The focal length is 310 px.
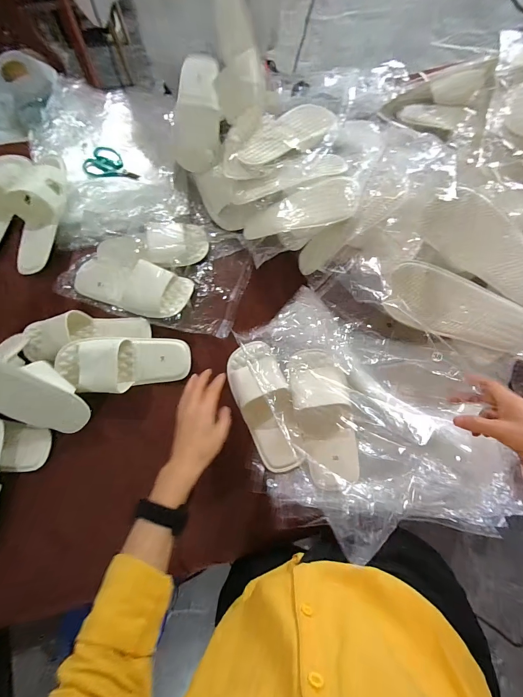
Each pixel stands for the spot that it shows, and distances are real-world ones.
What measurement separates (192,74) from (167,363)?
0.61 meters

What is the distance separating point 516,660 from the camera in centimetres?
101.0

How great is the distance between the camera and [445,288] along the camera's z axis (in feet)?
1.60

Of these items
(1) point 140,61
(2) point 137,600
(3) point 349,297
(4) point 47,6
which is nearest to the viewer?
(2) point 137,600

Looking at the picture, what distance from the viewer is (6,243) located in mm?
682

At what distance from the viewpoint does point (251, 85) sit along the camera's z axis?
60.7 centimetres

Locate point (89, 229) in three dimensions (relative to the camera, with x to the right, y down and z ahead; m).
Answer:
(-0.352, -0.243, 0.654)

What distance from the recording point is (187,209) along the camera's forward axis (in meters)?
0.69

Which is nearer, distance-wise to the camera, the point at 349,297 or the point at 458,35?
the point at 349,297

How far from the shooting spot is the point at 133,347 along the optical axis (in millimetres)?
579

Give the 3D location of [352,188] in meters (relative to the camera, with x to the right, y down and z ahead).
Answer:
(0.160, -0.281, 0.553)

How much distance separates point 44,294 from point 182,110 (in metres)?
0.50

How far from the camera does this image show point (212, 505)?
524 millimetres

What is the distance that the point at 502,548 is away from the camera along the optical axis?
1.17 metres

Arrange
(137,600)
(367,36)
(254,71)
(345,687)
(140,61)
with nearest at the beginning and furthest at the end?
(345,687) < (137,600) < (254,71) < (140,61) < (367,36)

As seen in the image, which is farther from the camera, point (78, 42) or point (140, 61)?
point (78, 42)

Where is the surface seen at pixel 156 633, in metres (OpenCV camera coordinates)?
(-0.112, 0.304, 0.332)

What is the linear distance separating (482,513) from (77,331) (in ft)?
2.46

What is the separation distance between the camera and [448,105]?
62.9 cm

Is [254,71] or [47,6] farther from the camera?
[47,6]

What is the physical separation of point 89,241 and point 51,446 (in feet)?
1.36

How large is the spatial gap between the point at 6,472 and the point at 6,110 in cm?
113.8

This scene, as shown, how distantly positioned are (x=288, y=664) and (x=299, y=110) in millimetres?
886
